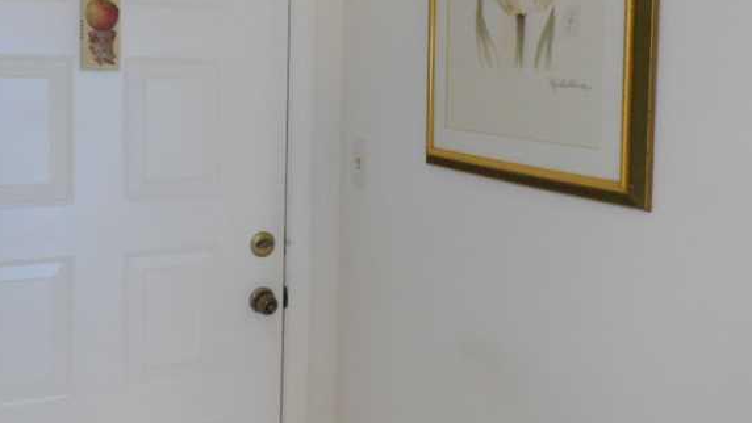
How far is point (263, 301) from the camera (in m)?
1.908
